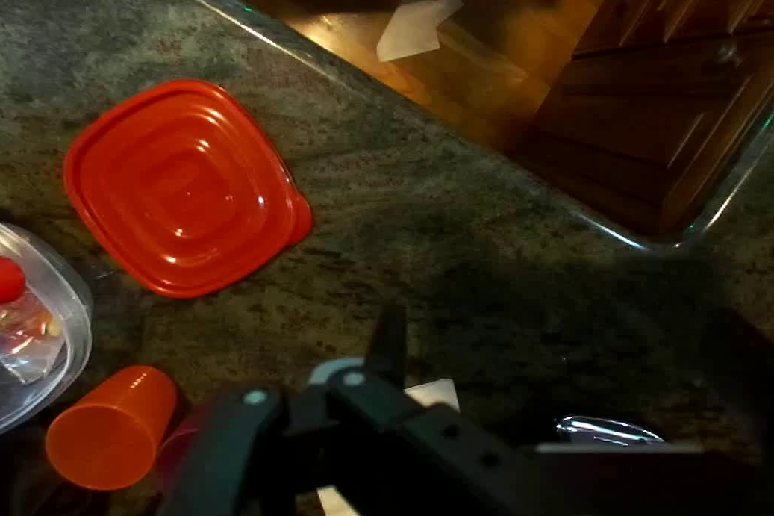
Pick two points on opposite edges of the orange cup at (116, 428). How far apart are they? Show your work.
True span ~ 7.7 cm
Edges: (89, 392), (148, 471)
Span in the image = sqrt((148 - 89)**2 + (471 - 392)**2) = 99 px
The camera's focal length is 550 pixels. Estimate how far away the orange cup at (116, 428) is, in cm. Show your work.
Distance from the camera = focal length * true span / span in the image = 550 * 7.7 / 99 = 42.8 cm
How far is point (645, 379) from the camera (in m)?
0.562
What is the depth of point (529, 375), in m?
0.542
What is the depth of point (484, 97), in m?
1.171
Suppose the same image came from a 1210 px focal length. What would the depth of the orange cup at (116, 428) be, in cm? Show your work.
Distance from the camera = focal length * true span / span in the image = 1210 * 7.7 / 99 = 94.1 cm
